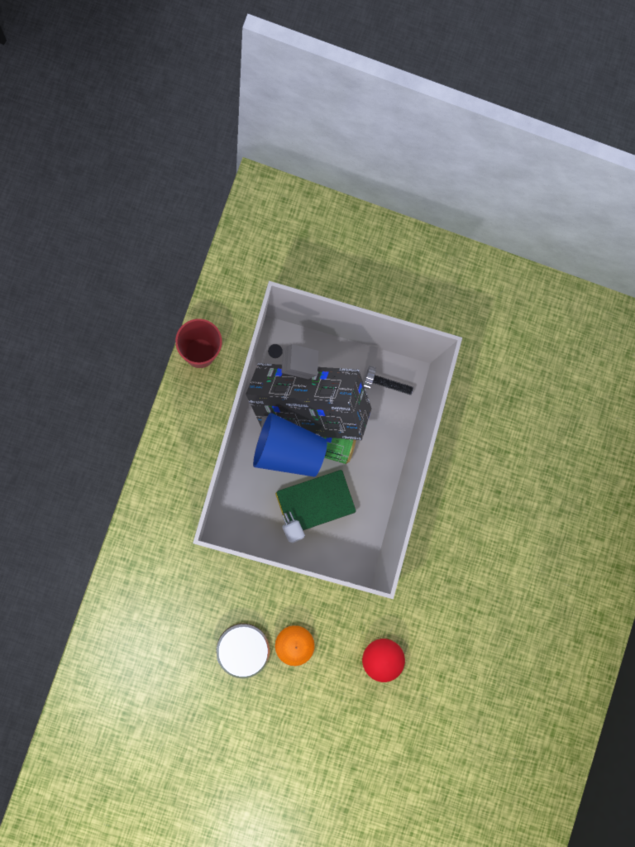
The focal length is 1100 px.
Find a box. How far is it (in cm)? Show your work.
Position in the image: (312, 399)
Opposite edges: (247, 397), (370, 405)
Apparent size = √((370 − 247)² + (405 − 397)²) = 123 px
True size ≈ 19.2 cm
Distance = focal length × true size / apparent size = 1100 × 19.2 / 123 = 171.7 cm
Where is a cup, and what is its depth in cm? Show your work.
Position in the image: (288, 448)
Opposite edges: (283, 471), (298, 426)
Apparent size = √((298 − 283)² + (471 − 426)²) = 47 px
True size ≈ 7.1 cm
Distance = focal length × true size / apparent size = 1100 × 7.1 / 47 = 166.2 cm
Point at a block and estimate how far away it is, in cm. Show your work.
Position in the image: (299, 361)
Opposite edges: (282, 360), (317, 363)
Apparent size = √((317 − 282)² + (363 − 360)²) = 35 px
True size ≈ 5.4 cm
Distance = focal length × true size / apparent size = 1100 × 5.4 / 35 = 169.7 cm
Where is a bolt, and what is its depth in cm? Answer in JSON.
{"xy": [384, 382], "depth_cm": 182.2}
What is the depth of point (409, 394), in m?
1.83
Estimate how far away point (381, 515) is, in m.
1.82
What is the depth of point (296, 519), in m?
1.77
